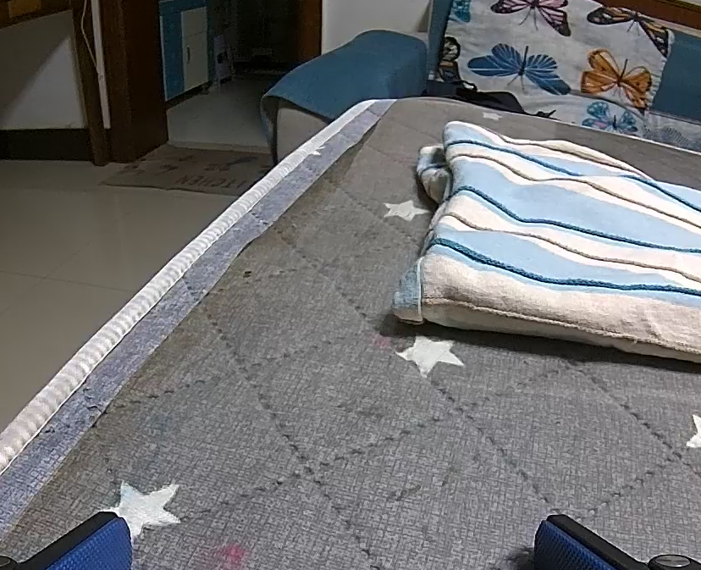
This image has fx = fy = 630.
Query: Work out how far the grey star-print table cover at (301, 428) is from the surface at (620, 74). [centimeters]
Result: 169.9
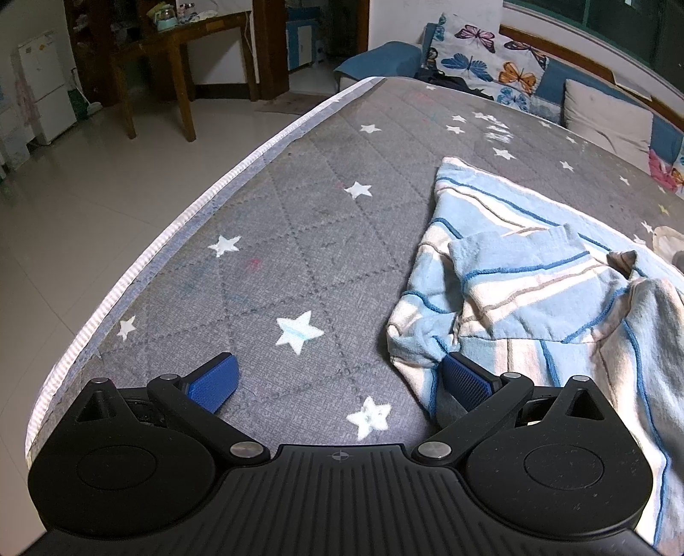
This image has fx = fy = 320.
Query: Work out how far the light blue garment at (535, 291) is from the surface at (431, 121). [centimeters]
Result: 29.1
